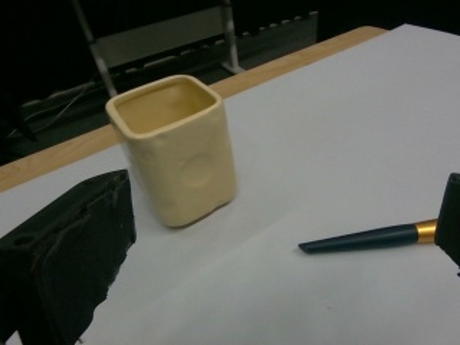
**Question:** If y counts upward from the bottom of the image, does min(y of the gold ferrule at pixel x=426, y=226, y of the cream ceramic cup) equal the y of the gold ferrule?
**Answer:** yes

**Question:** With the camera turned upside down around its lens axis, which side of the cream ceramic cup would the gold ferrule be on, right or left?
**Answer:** left

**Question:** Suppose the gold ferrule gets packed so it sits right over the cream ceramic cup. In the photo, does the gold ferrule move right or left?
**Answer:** left

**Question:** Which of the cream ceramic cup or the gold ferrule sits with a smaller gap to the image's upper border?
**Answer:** the cream ceramic cup

